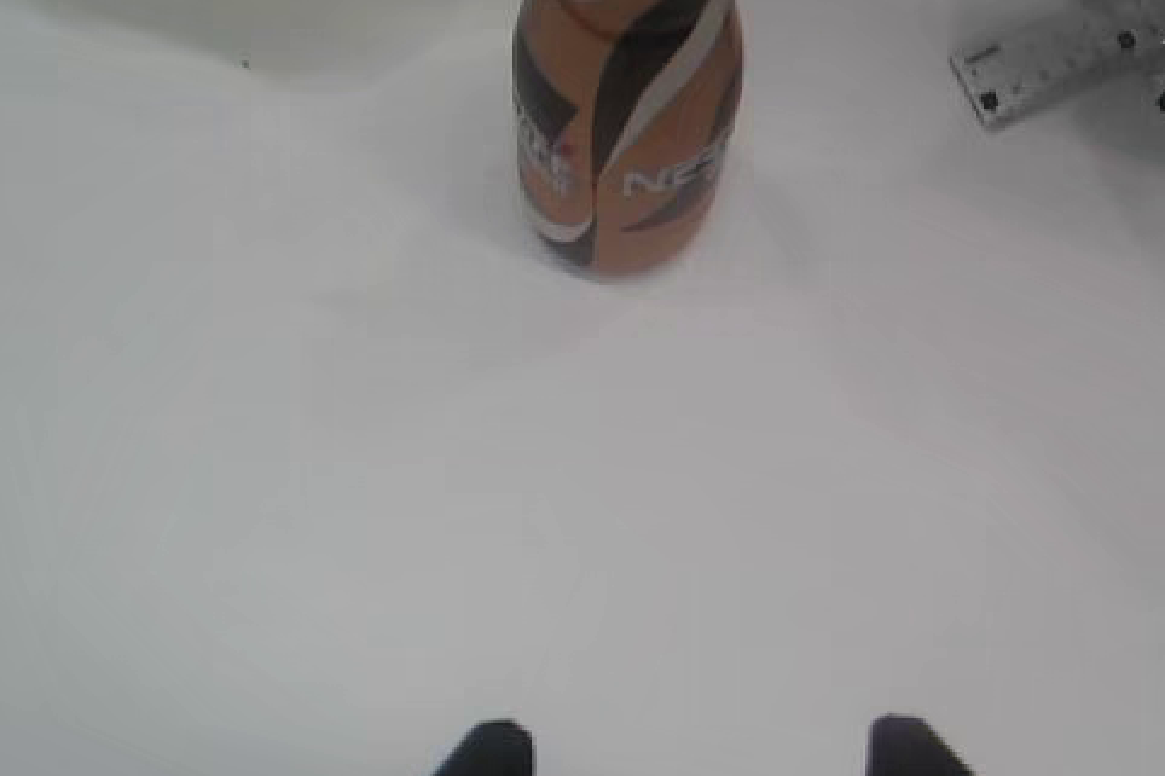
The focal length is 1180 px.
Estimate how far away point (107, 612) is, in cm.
32.0
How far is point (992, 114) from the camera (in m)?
0.385
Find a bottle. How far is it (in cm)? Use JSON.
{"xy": [624, 35], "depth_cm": 25.6}
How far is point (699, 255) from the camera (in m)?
0.363
